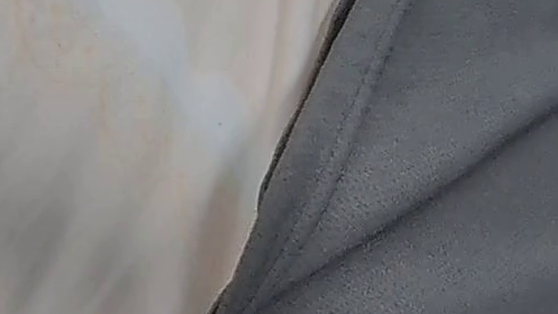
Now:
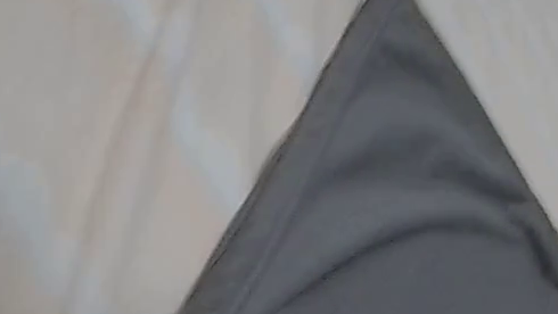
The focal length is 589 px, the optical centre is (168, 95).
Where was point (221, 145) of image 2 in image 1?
out of view
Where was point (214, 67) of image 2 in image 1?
out of view
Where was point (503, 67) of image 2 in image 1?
out of view
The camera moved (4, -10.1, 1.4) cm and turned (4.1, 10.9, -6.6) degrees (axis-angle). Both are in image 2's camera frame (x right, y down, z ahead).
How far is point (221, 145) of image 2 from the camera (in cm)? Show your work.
Match in image 1: out of view, so can't triangulate
Estimated depth ~ 21.9 cm
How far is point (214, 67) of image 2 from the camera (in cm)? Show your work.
Match in image 1: out of view, so can't triangulate
Estimated depth ~ 22.7 cm
